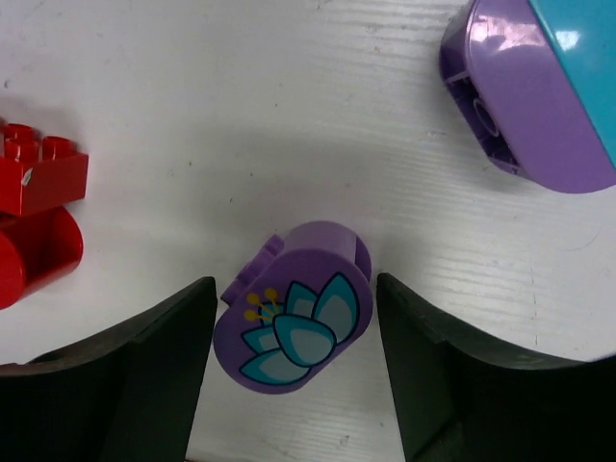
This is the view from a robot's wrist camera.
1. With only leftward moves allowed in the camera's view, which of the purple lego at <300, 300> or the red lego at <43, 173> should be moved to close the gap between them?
the purple lego
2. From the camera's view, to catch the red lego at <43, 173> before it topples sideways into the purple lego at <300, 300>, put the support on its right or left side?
right
